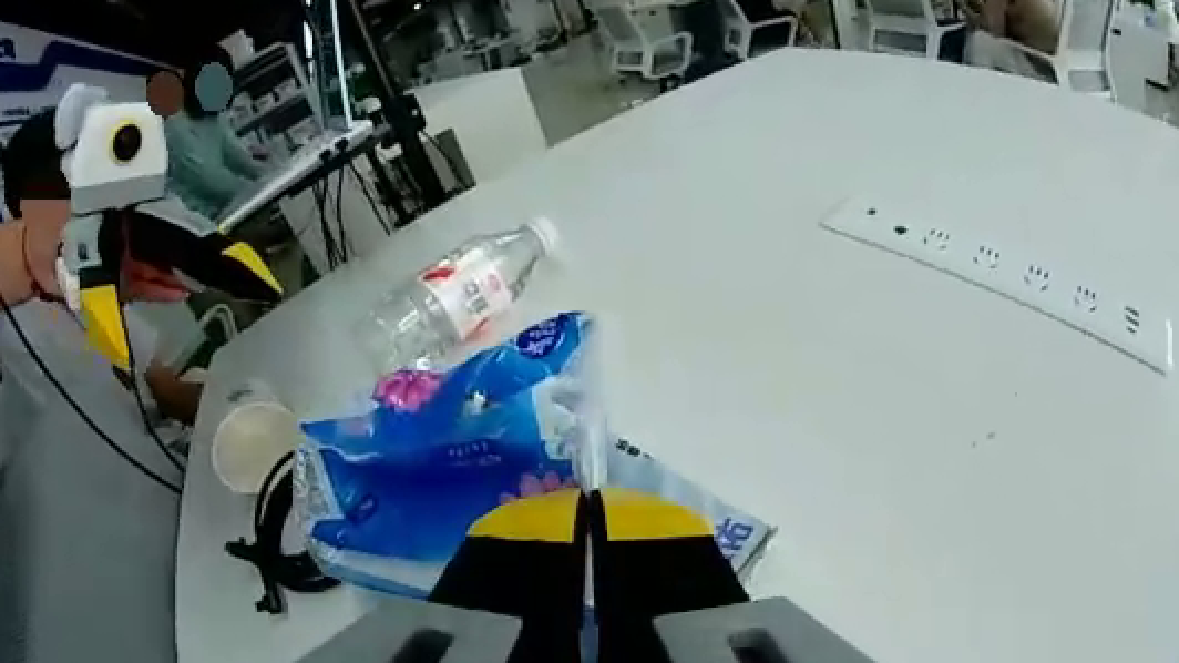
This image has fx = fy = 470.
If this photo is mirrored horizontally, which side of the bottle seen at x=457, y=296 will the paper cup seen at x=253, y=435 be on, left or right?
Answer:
right
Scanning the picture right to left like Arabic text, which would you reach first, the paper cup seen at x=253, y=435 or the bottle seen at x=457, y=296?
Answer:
the bottle
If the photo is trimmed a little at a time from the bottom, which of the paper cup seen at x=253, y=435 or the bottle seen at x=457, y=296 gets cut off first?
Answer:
the paper cup
